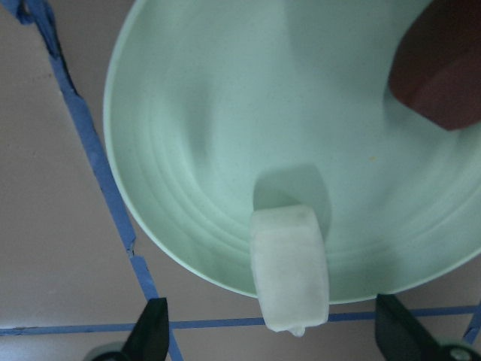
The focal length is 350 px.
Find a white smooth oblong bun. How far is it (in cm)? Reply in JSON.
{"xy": [288, 267], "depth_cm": 16.8}
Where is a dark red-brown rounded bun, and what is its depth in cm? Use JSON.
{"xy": [439, 67], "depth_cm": 11.4}
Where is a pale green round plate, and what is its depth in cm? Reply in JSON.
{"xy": [210, 112], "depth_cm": 15.3}
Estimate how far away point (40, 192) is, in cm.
18.4
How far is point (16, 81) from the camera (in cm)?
14.6
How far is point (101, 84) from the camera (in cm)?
14.9
